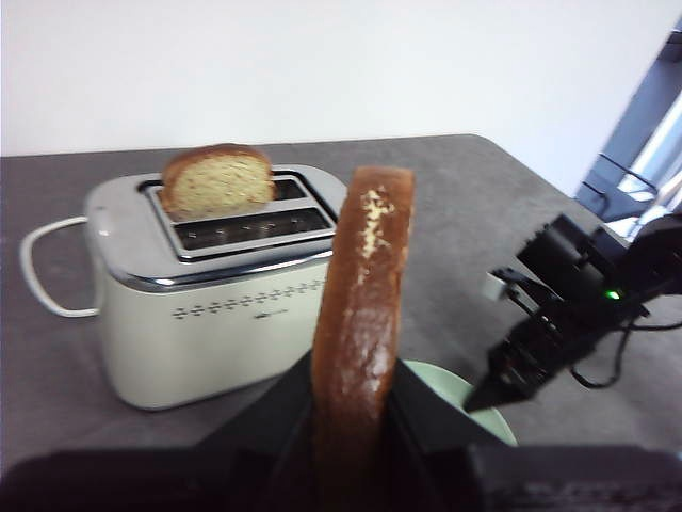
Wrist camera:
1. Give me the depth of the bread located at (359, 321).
It's roughly 94 millimetres from the lens.
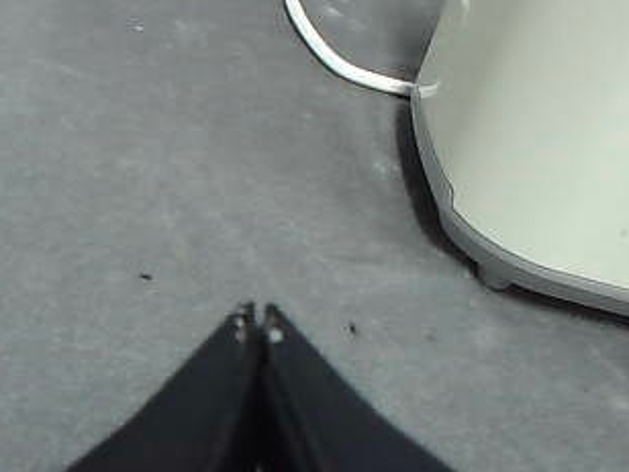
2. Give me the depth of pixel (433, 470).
It's roughly 88 millimetres from the lens.
